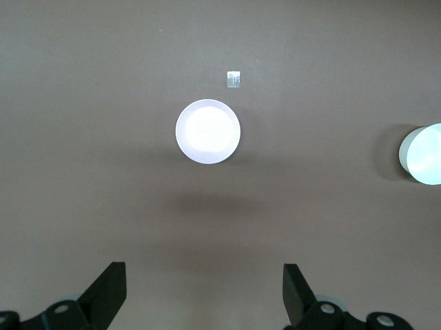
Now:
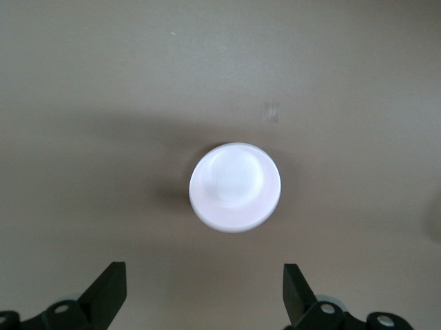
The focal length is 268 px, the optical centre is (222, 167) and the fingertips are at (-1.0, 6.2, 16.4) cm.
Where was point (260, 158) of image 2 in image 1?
[224, 109]
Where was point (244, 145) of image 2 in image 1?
[212, 101]
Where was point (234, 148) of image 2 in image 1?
[205, 105]
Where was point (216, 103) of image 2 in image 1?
[192, 75]
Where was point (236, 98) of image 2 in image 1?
[207, 70]
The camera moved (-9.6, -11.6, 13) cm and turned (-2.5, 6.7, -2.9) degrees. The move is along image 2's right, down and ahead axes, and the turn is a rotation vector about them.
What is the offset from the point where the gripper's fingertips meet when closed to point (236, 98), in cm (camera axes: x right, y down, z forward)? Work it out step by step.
Match in image 1: (207, 70)
Lens distortion: small
With the camera's turn undone = (207, 70) rotated by (2.5, -6.7, 2.9) degrees = (180, 54)
Disparity in x = 180 - 236 = -56 px
Pixels from centre = 180 - 222 = -42 px
Depth = (focal length · move right - pixels from centre · move ahead) / disparity = (268 · (-9.6) - (-42) · 13) / (-56) = (-2572.8 - (-546)) / (-56) = -2026.8 / (-56) = 36.2 cm
Right of the camera = (x - centre x) · depth / focal length = (236 - 222) · 36.2 / 268 = 1.9 cm
Down from the camera = (y - centre y) · depth / focal length = (98 - 167) · 36.2 / 268 = -9.3 cm
Offset = (right, down, depth) - fingertips = (1.9, -9.3, 36.2) - (-1.0, 6.2, 16.4) = (2.9, -15.5, 19.8) cm
Is that point where the fingertips would close? no
